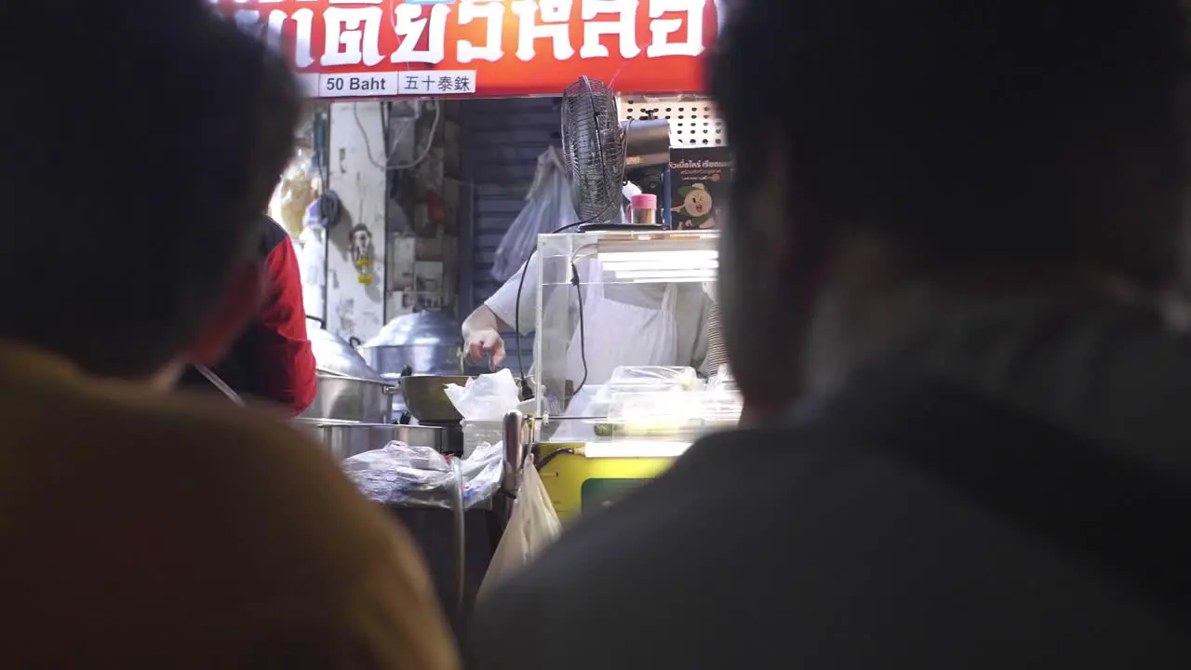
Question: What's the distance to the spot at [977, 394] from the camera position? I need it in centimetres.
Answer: 204.7 centimetres.

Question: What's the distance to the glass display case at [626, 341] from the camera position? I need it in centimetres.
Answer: 472.8 centimetres.

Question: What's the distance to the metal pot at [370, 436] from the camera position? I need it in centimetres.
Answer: 487.5 centimetres.

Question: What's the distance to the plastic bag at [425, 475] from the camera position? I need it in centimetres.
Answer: 417.7 centimetres.

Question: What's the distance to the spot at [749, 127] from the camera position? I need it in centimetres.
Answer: 216.6 centimetres.

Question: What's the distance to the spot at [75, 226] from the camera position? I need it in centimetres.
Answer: 222.8 centimetres.

